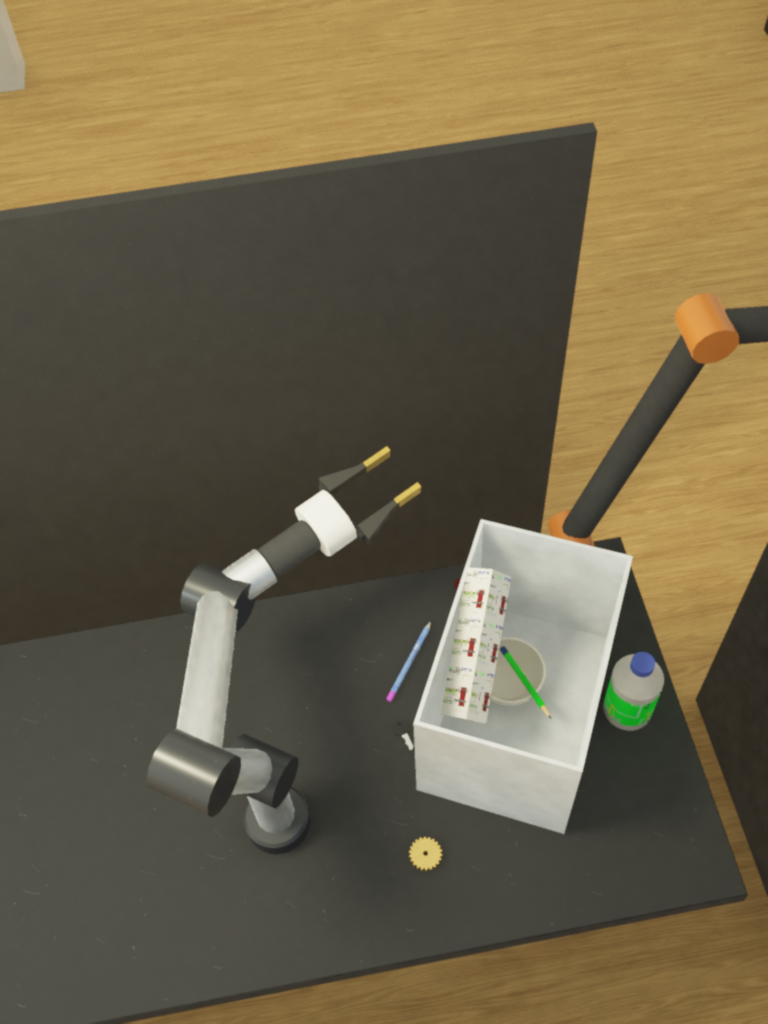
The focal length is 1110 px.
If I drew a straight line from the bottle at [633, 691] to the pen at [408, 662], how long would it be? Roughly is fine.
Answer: 1 ft.
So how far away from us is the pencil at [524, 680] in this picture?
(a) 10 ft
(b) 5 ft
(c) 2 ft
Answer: (b) 5 ft
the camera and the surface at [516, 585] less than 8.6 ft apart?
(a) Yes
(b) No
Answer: (a) Yes
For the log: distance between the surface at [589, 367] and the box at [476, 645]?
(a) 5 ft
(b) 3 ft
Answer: (a) 5 ft
